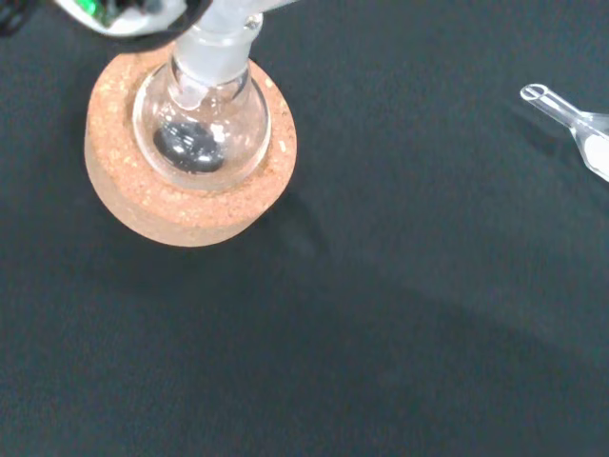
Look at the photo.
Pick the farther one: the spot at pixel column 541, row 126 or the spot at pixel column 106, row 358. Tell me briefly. That would be the spot at pixel column 541, row 126.
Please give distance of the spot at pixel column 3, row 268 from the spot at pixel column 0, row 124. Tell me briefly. That's roughly 0.055 m.
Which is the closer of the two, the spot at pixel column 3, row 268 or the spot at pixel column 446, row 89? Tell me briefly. The spot at pixel column 3, row 268 is closer to the camera.
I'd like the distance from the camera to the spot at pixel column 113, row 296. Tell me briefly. The spot at pixel column 113, row 296 sits about 0.218 m away.
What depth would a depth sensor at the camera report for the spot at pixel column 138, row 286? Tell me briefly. Estimated at 0.223 m.
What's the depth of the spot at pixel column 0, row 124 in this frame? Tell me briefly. About 0.220 m from the camera.
